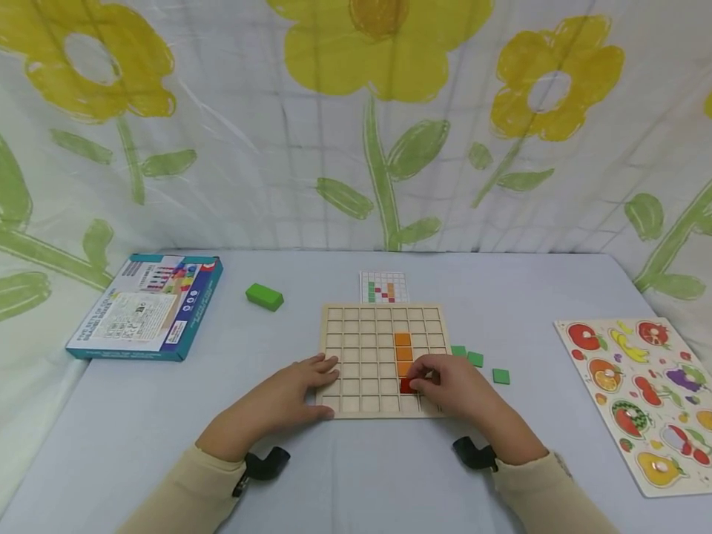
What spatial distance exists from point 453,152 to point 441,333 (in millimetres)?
339

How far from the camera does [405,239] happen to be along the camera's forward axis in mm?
712

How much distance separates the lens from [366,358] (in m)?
0.578

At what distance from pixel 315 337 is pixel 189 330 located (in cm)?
20.4

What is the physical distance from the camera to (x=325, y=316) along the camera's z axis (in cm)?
63.1

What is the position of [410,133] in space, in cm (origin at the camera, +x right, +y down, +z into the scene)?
(8.4, -22.9, 53.7)

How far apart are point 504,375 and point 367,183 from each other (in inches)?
16.66

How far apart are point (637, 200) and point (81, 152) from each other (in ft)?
3.034

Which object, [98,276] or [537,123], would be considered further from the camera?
[98,276]

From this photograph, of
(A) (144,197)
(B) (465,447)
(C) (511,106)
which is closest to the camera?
(B) (465,447)

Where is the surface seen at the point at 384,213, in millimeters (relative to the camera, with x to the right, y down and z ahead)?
(56, -116, 680)

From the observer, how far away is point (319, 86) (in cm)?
48.3

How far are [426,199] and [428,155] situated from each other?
0.096 meters

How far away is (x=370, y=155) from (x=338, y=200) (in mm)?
114

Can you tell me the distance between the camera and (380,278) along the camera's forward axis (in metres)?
0.702

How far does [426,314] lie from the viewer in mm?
640

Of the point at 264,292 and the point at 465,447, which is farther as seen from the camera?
the point at 264,292

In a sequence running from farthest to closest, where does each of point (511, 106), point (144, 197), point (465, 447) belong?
point (144, 197)
point (511, 106)
point (465, 447)

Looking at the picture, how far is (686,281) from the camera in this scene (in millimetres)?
610

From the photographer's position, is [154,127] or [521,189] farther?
[521,189]

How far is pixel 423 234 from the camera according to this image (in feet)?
2.287

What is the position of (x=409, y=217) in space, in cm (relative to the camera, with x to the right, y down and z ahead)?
(10.3, -10.4, 66.5)

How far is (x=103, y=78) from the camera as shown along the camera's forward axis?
464 mm
